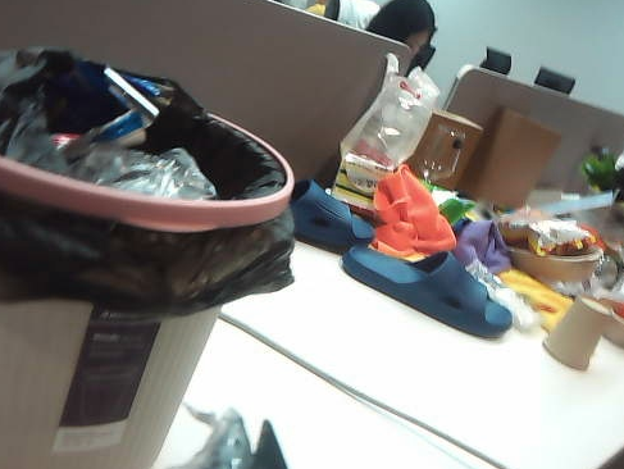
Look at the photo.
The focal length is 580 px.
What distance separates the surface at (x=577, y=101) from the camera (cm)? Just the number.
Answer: 173.0
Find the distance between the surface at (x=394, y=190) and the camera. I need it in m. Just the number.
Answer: 1.072
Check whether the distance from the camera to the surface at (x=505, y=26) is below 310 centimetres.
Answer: Nope.
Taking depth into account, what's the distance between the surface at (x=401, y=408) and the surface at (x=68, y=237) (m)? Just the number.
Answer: 0.494
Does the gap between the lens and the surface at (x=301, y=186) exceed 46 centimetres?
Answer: Yep.
